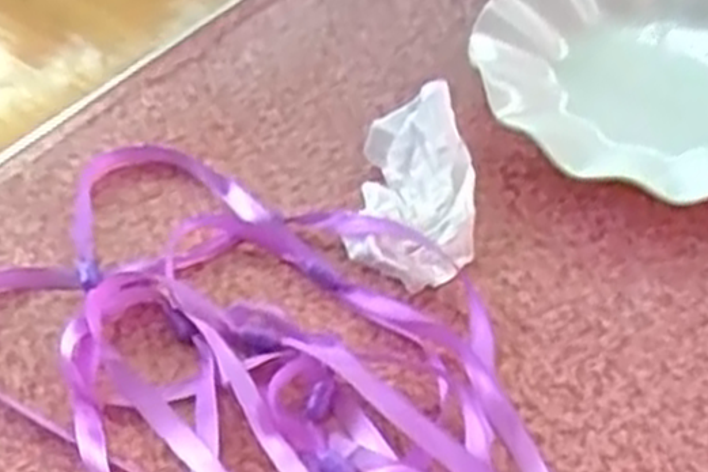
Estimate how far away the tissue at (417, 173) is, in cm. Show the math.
Opposite edges: (425, 84), (417, 292)
Actual size ≈ 9.4 cm
Apparent size = √((425 - 417)² + (292 - 84)²) = 208 px
Focal length ≈ 1020 px
Distance from the camera = focal length × actual size / apparent size = 1020 × 9.4 / 208 = 46.1 cm
